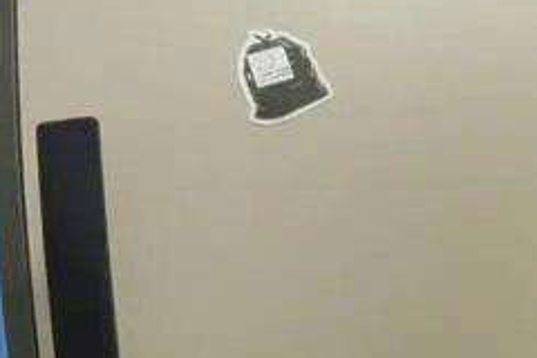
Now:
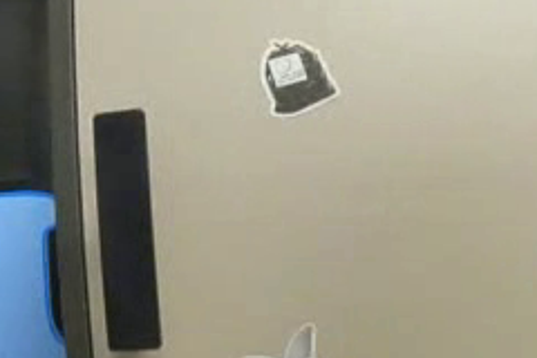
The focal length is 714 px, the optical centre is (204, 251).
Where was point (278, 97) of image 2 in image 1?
[259, 99]
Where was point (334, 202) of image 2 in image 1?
[326, 221]
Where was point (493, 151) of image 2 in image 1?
[511, 159]
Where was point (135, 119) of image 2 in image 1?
[87, 129]
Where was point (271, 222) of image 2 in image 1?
[252, 245]
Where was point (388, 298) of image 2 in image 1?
[389, 333]
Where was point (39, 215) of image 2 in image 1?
out of view
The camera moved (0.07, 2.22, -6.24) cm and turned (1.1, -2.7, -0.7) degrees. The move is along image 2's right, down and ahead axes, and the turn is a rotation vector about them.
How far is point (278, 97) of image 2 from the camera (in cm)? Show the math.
Same point in image 1: (259, 99)
Lens distortion: too large to triangulate
Depth by eye: about 40.2 cm
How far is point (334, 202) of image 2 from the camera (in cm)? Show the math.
Same point in image 1: (326, 221)
Lens distortion: too large to triangulate
Depth by eye: about 39.3 cm
